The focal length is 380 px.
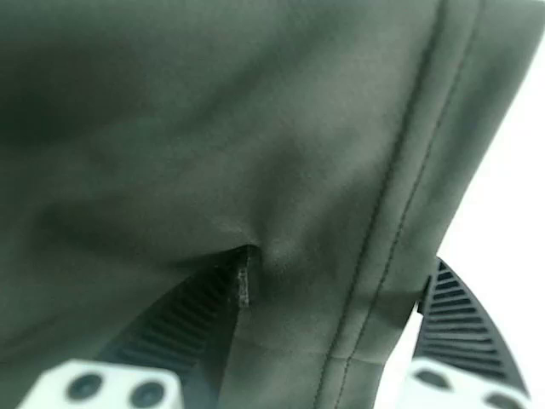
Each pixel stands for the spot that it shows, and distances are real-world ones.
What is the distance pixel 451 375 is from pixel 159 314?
0.066m

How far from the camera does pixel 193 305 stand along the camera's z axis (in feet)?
0.329

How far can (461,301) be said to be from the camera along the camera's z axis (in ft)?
0.326

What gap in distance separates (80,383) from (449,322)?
80 millimetres

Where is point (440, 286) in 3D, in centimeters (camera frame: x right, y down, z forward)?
(4.3, 2.2, 10.5)

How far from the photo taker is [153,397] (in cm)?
7.2

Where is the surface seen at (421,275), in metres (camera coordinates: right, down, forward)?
(0.043, 0.022, 0.119)

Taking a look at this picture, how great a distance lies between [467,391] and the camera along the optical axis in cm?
7.2

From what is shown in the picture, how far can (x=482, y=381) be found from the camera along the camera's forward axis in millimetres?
74

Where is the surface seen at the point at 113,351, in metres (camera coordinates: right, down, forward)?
(-0.036, 0.031, 0.082)

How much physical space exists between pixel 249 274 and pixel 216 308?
2.8 centimetres

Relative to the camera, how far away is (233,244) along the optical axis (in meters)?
0.129

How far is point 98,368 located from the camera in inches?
2.93

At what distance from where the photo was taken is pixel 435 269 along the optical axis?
116 millimetres

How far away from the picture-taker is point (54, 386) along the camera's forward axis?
0.070 m
